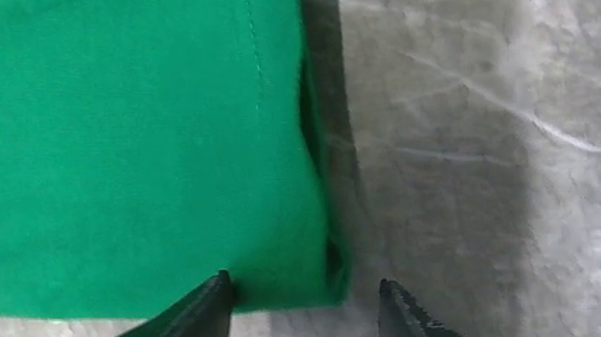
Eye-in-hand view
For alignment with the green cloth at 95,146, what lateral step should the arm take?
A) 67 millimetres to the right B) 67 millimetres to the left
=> B
